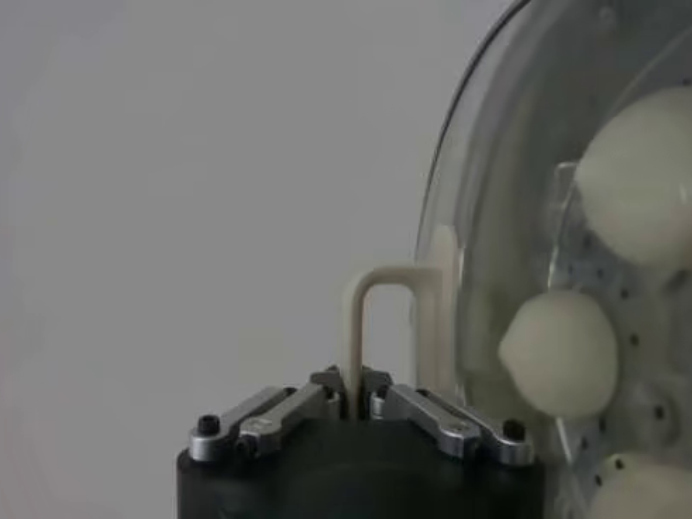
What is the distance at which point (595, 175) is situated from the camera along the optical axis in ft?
0.699

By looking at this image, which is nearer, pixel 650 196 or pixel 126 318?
pixel 650 196

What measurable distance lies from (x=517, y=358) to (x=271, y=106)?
0.366 meters

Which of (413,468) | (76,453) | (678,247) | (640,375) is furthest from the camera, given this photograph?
(76,453)

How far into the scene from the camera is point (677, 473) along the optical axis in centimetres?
21.5

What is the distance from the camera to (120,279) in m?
0.499

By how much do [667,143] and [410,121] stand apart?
0.347 metres

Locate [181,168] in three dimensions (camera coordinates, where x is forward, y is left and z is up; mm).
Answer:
(492, 178, 98)

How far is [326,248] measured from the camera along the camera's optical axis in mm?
519

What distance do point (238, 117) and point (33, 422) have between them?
39.5cm

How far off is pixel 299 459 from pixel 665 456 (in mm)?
190

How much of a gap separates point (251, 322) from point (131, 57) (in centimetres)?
31.3

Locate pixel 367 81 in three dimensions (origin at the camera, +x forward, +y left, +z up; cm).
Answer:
(51.2, -2.3, 19.6)

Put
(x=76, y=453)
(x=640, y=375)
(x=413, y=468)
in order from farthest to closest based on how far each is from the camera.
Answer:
(x=76, y=453), (x=640, y=375), (x=413, y=468)

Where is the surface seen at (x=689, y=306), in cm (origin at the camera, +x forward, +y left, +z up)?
(21.7, -15.8, -2.2)

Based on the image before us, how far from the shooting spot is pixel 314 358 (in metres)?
0.514

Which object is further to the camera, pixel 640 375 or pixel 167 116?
pixel 167 116

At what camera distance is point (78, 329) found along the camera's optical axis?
0.491m

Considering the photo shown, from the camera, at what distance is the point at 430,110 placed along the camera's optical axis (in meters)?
0.517

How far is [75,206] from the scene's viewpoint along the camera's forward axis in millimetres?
482

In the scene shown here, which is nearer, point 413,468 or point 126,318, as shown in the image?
point 413,468

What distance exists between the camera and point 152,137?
0.489 metres

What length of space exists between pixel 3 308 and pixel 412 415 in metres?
0.487
